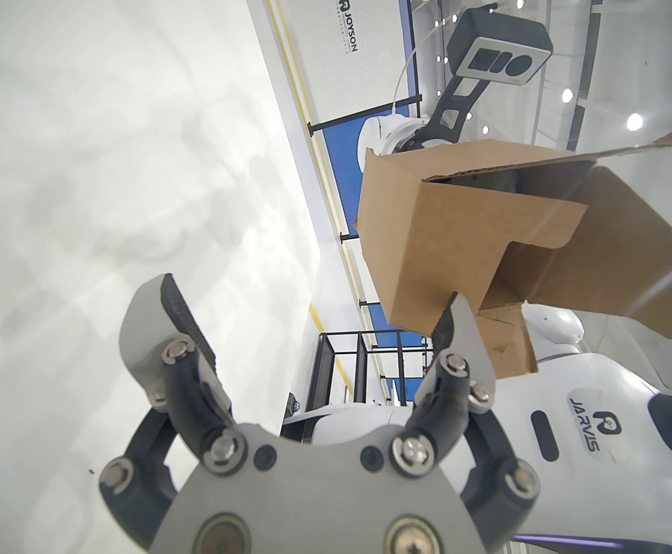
[request] Need the closer of the surface at x=161, y=296 and the carton at x=462, y=246 to the camera.
[reply] surface at x=161, y=296
[request] Give me the range from the camera to the surface at x=332, y=388. Use cm.
[reply] 253.4
[request] Along the viewing direction, how far away is the surface at x=189, y=289? Use cm.
[reply] 25.8
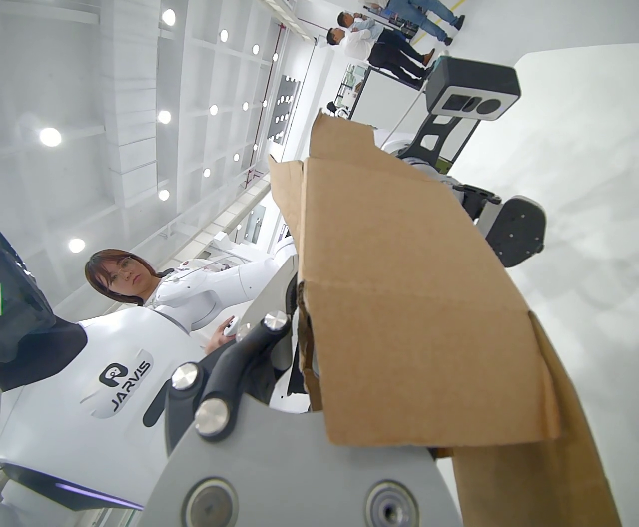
[request] Need the closer of the surface at x=459, y=189 and the surface at x=556, y=76 to the camera.
[reply] surface at x=459, y=189
[request] Give me the range from the camera to the surface at x=119, y=228. Use cm.
[reply] 411.0
[request] Along the viewing direction, how far away is the carton at x=399, y=300? Use cm.
[reply] 6.5
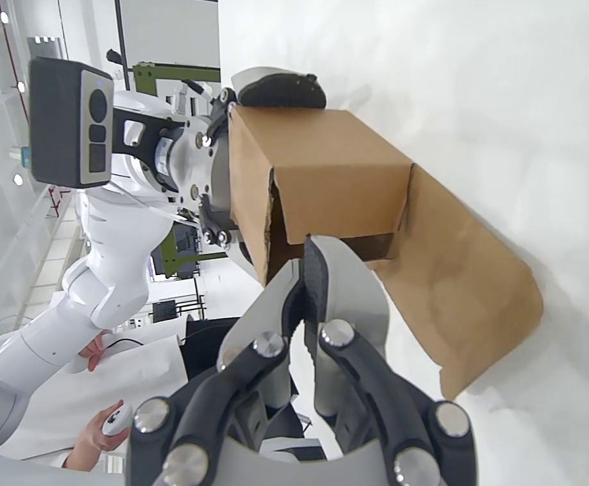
[request] Need the closer of the carton at x=328, y=187 and the surface at x=380, y=369 to the camera.
[reply] surface at x=380, y=369
[request] Give me the range from the camera to the surface at x=480, y=449. Use cm.
[reply] 13.6
[request] Along the viewing direction, how far away is the surface at x=479, y=207? Use cm.
[reply] 12.3
